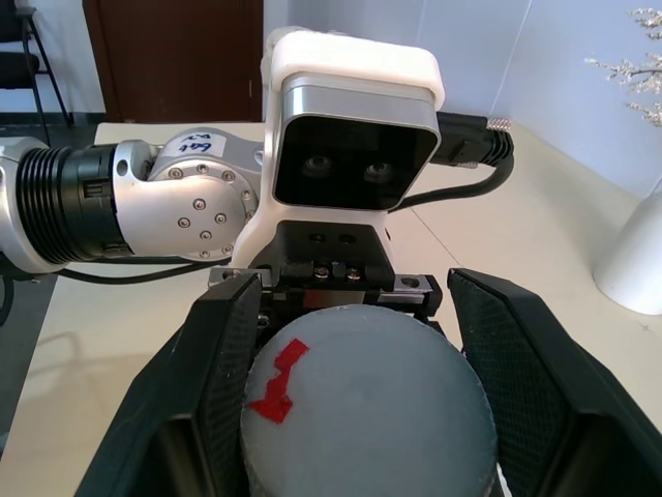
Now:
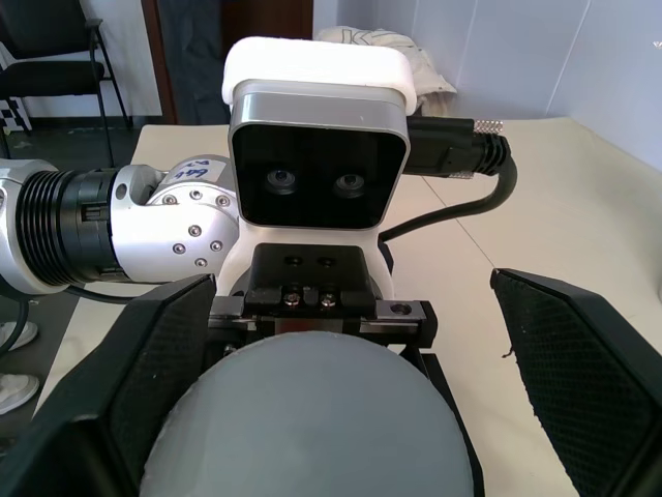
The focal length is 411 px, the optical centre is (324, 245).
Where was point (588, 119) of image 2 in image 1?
[527, 121]
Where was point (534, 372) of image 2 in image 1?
on the gripper
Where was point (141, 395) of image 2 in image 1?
on the gripper
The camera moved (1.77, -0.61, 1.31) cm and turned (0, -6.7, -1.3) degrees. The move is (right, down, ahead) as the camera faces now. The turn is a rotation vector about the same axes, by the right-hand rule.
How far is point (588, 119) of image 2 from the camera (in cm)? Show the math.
In image 1: (527, 121)
Lens distortion: small
With the camera's turn undone = (527, 121) rotated by (0, 6.7, 1.3) degrees = (594, 118)
Shift in x = 594 - 588 = 6 px, too small to triangulate
Depth ~ 73.8 cm
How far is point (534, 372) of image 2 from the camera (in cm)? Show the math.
In image 1: it moves with the camera, so can't triangulate
Depth ~ 8.5 cm
